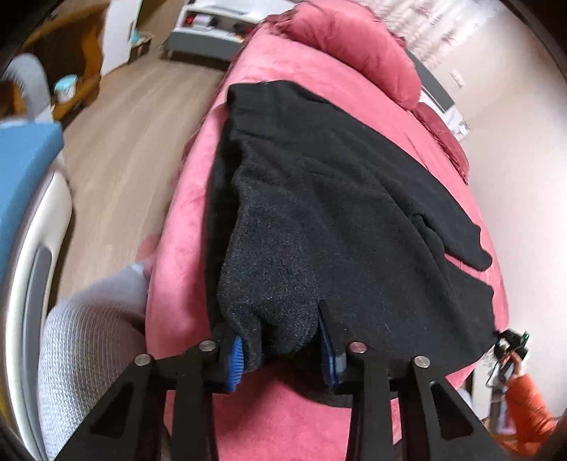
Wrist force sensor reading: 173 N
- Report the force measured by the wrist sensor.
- 173 N
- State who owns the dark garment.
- The photo can't show who owns the dark garment.
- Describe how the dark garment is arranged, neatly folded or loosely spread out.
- loosely spread out
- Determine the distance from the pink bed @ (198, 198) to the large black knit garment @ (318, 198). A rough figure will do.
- 11 cm
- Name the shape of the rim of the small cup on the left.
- round
